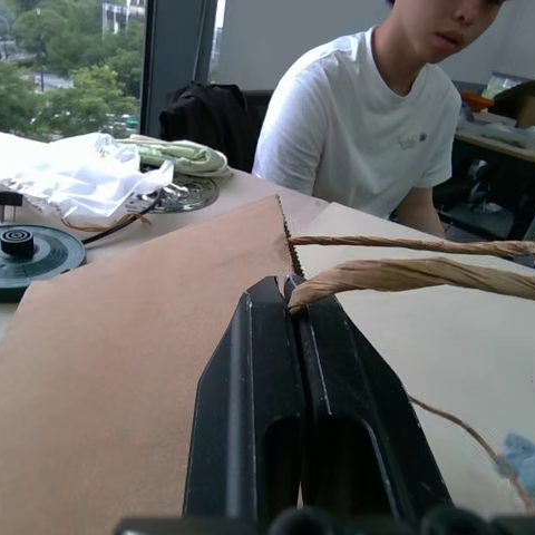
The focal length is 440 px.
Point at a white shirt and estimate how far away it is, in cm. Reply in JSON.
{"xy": [370, 112], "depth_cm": 83.3}
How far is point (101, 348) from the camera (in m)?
0.145
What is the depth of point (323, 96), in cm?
81.6
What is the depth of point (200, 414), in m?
0.063
